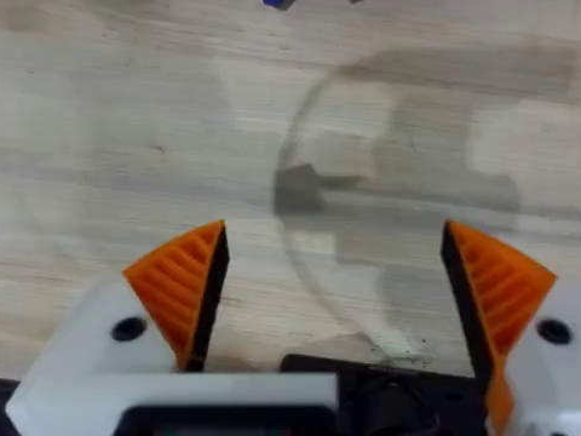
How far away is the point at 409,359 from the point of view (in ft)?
1.279

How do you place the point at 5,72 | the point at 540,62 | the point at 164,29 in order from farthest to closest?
the point at 5,72 > the point at 164,29 > the point at 540,62

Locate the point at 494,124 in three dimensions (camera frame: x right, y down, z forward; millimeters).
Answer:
(157, -72, 327)

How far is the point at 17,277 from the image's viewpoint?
1.366 ft

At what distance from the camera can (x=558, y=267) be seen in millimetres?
350

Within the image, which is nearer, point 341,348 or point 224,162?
point 224,162

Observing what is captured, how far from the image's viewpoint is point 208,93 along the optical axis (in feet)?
1.149

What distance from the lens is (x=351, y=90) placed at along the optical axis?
335mm

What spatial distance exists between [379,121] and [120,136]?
20.7 cm

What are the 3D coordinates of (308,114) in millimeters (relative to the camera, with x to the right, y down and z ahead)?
(14, -81, 345)

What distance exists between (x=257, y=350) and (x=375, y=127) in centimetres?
22.4

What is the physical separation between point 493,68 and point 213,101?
214 millimetres

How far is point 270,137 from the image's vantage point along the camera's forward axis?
353 mm

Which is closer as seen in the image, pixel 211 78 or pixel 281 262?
pixel 211 78

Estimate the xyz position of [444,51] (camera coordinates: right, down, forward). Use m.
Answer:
(0.115, -0.124, 0.319)

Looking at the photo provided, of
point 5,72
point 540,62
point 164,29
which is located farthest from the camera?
point 5,72

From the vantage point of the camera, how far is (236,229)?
0.378m

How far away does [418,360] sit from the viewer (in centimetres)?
38.9

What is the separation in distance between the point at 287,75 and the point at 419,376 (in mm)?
279

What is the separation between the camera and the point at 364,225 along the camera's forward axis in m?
0.363

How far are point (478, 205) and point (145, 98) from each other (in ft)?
0.911

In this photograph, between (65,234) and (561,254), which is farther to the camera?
(65,234)

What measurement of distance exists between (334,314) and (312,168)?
130 mm
